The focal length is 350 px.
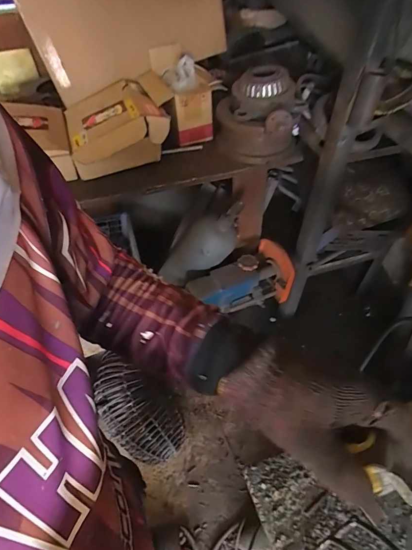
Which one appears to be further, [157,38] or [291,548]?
[157,38]

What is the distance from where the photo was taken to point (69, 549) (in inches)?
8.39

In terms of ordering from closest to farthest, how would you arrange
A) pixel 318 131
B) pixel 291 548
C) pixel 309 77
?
pixel 291 548, pixel 318 131, pixel 309 77

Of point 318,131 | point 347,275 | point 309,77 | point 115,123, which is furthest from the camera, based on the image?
point 347,275

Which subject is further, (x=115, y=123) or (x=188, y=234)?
(x=188, y=234)

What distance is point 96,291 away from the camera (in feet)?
1.06

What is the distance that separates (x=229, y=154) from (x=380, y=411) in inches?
32.82

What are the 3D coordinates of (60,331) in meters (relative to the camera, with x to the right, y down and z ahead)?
(-0.099, 0.039, 0.233)

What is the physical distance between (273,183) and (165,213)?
60.5cm

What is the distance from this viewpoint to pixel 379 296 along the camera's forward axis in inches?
62.67

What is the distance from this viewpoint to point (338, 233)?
1.18 meters

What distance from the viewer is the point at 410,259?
3.689 ft

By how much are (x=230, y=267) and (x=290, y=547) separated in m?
0.92

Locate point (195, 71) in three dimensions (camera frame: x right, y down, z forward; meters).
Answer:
(-0.031, -0.582, 1.022)

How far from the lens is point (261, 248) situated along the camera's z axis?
4.111 ft

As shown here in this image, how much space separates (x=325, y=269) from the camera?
53.11 inches

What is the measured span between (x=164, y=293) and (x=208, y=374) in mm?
95

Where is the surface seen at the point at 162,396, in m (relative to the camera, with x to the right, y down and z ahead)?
(-0.147, 0.414, 1.160)

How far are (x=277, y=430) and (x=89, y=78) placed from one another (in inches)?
42.64

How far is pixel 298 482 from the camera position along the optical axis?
13.70 inches

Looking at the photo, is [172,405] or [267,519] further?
[172,405]

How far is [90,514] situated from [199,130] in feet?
3.21

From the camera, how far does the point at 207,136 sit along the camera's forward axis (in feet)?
3.33
